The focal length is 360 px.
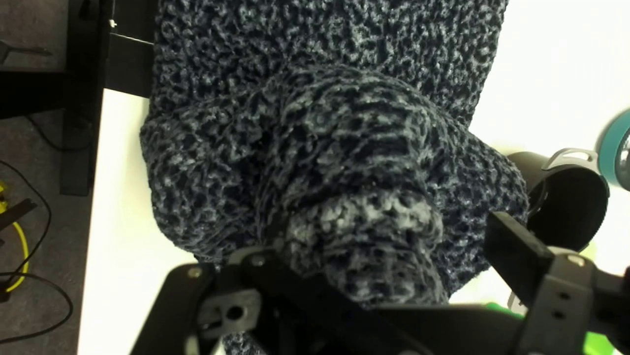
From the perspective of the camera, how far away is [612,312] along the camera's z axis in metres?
0.11

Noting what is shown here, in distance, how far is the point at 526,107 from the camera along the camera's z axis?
16.39 inches

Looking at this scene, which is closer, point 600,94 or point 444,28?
point 444,28

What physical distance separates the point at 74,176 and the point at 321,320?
1.20m

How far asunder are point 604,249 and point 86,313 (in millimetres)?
682

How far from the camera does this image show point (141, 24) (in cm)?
32.1

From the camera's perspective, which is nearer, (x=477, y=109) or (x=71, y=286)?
(x=477, y=109)

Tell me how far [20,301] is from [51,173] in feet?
1.44

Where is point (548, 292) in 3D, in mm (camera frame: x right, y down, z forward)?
(59, 29, 92)

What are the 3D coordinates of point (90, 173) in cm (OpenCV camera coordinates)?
(-66.8, -1.5, 106.9)

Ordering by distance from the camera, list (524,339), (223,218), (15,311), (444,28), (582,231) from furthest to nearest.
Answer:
(15,311), (582,231), (444,28), (223,218), (524,339)

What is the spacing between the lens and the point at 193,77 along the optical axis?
0.979ft

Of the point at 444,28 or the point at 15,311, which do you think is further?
the point at 15,311

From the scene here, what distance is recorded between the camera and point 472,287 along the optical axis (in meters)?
0.50

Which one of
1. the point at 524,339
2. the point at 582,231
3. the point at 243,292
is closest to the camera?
the point at 524,339

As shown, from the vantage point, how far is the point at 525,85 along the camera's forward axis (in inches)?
16.05

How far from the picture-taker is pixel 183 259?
0.40 metres

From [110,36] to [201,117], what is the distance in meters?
0.14

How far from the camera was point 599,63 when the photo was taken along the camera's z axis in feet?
1.39

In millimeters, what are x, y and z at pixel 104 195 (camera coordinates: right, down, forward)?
(-215, 18, 367)

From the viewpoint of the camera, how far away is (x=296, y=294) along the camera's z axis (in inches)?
3.61

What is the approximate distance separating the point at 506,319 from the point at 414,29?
263 millimetres

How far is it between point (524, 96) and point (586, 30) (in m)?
0.10
